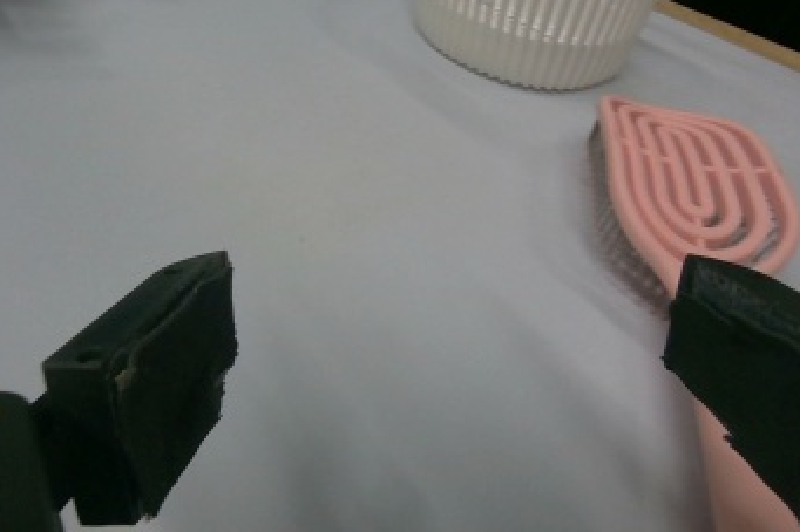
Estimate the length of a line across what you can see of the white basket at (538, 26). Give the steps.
True span ≈ 13.1 cm
Edge pixels: (421, 29), (639, 29)
Span in the image = 639 - 421 = 218 px
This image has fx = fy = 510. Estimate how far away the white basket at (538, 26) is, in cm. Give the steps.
Depth = focal length · true span / span in the image = 510 · 13.1 / 218 = 30.6 cm
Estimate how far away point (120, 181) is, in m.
0.225
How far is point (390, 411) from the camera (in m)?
0.163
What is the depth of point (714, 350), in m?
0.080
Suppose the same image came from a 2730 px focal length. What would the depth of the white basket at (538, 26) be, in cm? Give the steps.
Depth = focal length · true span / span in the image = 2730 · 13.1 / 218 = 164.1 cm
